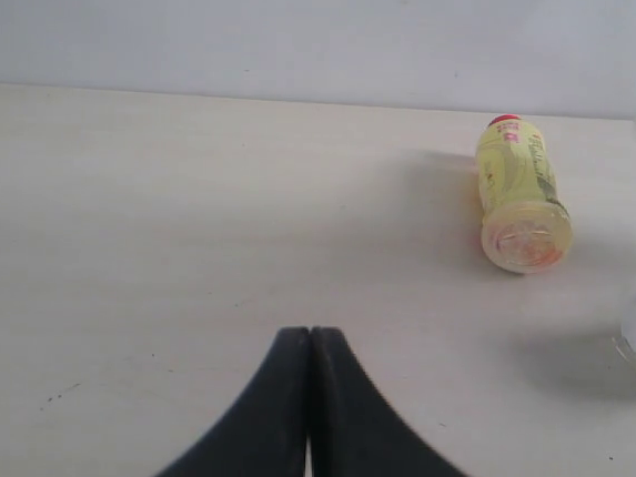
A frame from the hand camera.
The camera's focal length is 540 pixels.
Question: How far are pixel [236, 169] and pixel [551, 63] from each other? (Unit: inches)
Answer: 15.4 in

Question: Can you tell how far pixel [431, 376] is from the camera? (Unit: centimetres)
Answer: 33.4 cm

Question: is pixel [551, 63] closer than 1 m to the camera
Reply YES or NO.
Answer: YES

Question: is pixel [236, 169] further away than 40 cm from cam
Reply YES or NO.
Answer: YES

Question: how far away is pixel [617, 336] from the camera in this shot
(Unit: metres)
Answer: 0.376 m

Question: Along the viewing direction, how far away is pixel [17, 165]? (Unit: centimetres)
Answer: 47.8 cm

